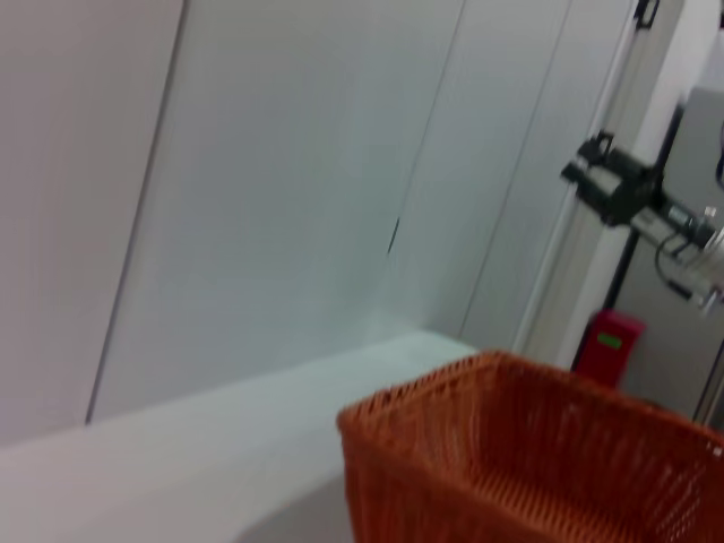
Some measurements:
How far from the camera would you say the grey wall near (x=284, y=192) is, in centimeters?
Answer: 65.0 cm
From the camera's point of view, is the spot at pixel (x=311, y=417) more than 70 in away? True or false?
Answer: false
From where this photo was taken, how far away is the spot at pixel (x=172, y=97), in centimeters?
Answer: 50.4 cm
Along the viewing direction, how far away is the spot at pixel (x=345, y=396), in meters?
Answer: 0.775 m
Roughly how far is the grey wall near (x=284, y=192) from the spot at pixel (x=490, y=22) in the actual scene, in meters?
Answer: 0.393 m
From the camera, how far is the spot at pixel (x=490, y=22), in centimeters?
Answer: 86.0 cm
